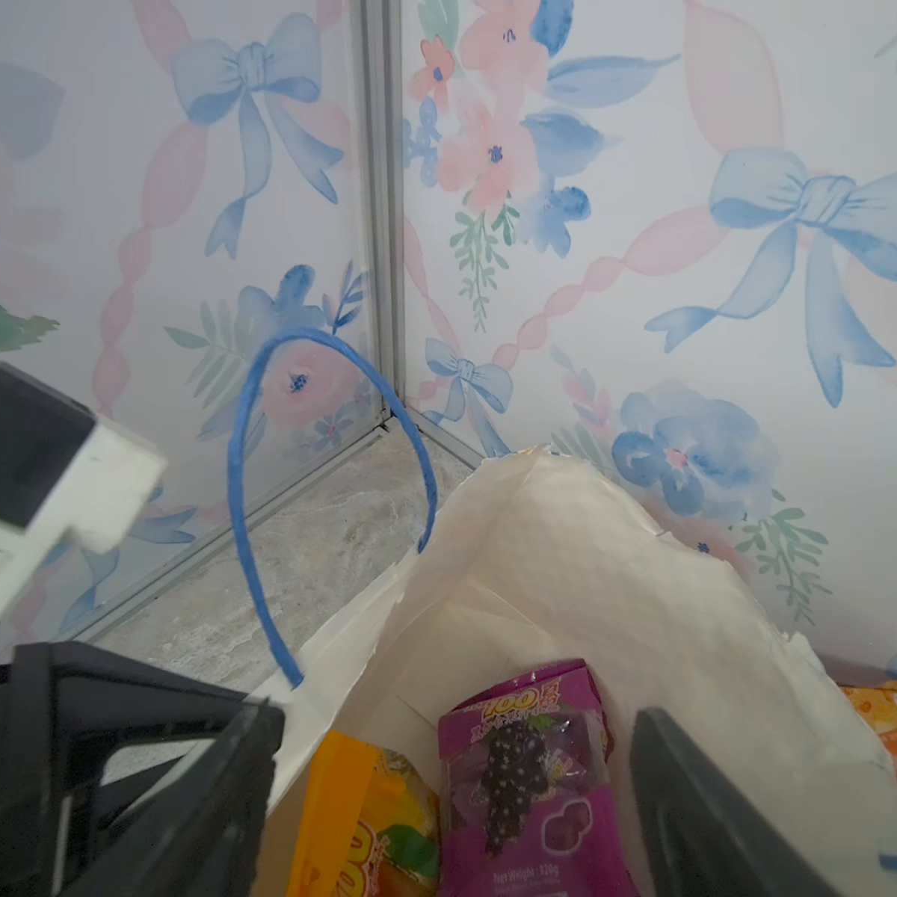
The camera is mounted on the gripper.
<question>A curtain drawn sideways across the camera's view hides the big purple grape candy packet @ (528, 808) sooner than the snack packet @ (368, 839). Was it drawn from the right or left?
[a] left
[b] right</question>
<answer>b</answer>
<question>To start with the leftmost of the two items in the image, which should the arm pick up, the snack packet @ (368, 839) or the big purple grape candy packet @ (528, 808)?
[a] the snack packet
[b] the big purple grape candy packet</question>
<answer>a</answer>
